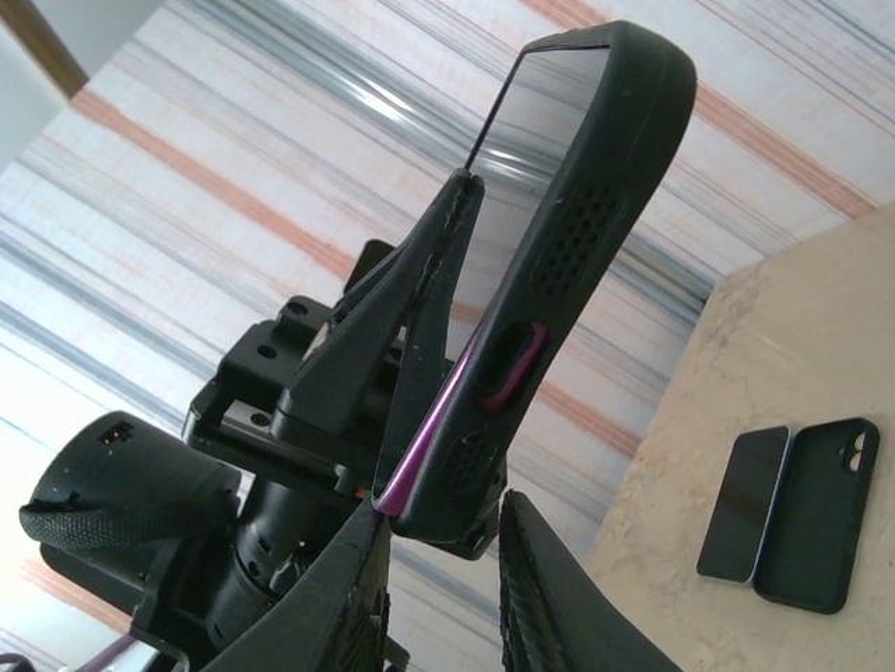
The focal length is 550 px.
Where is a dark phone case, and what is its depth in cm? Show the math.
Location: (806, 563)
Opposite edges: (796, 605), (841, 420)
Apparent size = sqrt((841 - 796)^2 + (605 - 420)^2) = 190 px
Actual size: about 14.9 cm
Depth = focal length * actual size / apparent size = 550 * 14.9 / 190 = 43.1 cm
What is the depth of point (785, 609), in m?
0.399
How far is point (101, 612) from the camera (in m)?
0.664
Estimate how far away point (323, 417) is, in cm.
15.3
